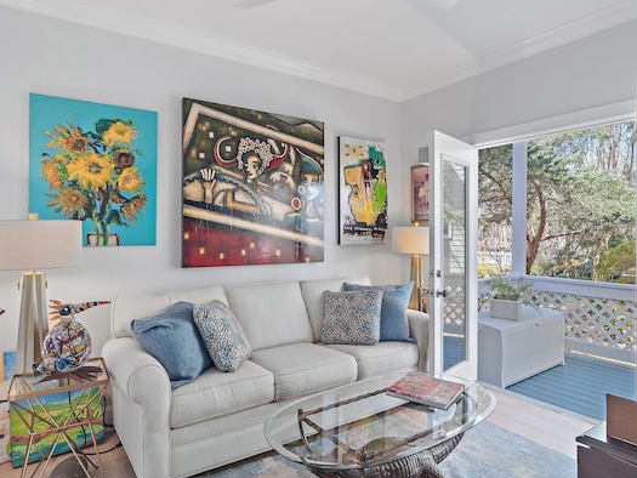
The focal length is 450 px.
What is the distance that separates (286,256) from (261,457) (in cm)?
158

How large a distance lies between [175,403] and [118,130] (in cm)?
177

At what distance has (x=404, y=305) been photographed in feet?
11.1

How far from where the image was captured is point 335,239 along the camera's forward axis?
4.02m

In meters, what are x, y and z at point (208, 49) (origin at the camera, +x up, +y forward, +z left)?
(1.37, 3.30, 0.80)

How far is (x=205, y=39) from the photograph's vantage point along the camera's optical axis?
10.7 ft

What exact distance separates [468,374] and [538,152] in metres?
3.82

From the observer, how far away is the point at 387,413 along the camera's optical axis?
2.08 m

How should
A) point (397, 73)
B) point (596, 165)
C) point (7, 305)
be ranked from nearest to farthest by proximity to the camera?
point (7, 305) < point (397, 73) < point (596, 165)

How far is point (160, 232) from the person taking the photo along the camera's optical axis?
3.13 meters

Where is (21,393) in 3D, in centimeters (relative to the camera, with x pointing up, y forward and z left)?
(-70, 206, 135)

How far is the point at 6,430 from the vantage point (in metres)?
2.52

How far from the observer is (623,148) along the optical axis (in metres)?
5.53

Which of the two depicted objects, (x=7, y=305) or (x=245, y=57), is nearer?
(x=7, y=305)

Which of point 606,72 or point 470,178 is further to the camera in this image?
point 470,178

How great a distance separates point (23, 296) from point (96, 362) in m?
0.52

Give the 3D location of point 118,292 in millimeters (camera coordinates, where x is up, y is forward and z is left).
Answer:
(-354, 2967, 1307)

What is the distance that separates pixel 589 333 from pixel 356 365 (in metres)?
3.48

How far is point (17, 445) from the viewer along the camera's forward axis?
2.42 m

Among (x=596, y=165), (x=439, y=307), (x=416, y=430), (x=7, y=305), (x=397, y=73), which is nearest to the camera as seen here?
(x=416, y=430)

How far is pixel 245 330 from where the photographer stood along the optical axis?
120 inches

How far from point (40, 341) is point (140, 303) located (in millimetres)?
560

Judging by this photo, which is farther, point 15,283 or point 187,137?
point 187,137
